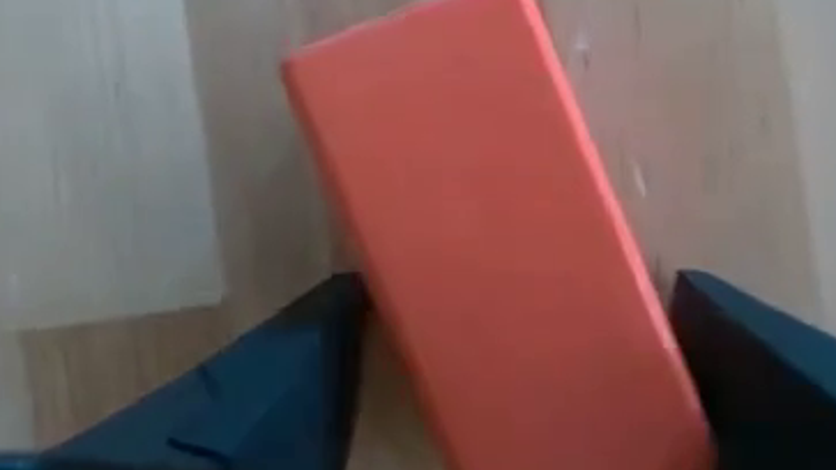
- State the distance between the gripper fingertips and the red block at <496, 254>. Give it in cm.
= 3.0
